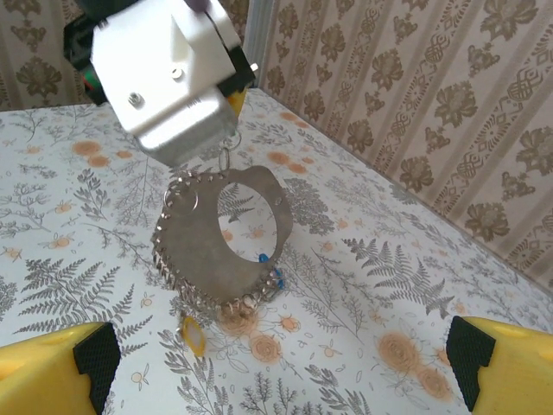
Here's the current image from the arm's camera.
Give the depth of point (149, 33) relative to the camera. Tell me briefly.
The depth of point (149, 33) is 14.3 cm.
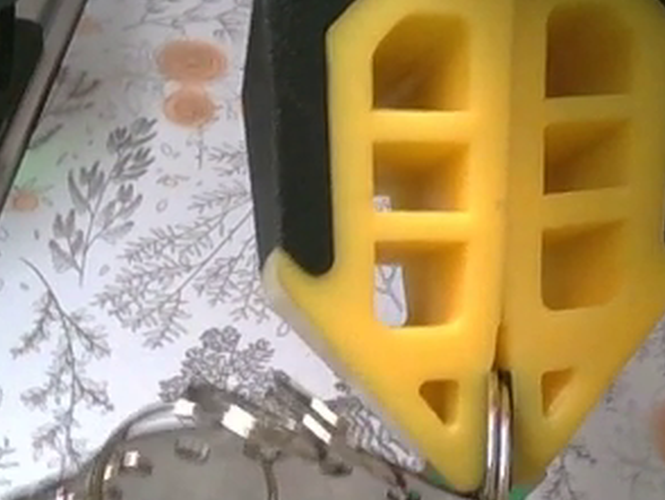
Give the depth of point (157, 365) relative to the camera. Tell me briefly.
The depth of point (157, 365) is 37.1 cm.
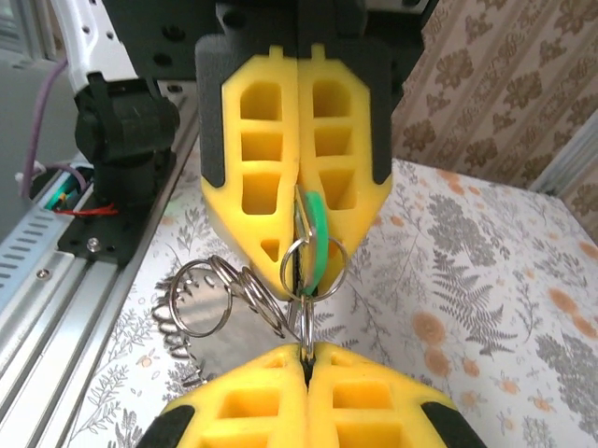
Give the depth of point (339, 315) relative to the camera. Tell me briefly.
The depth of point (339, 315) is 39.4 cm.
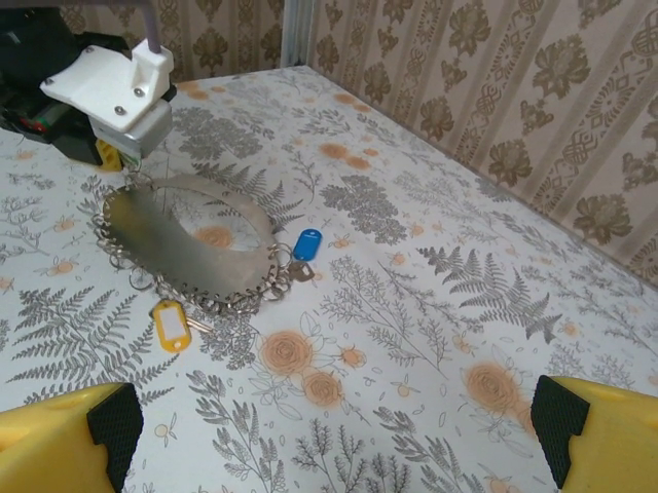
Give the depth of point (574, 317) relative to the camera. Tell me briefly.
The depth of point (574, 317) is 40.4 cm.
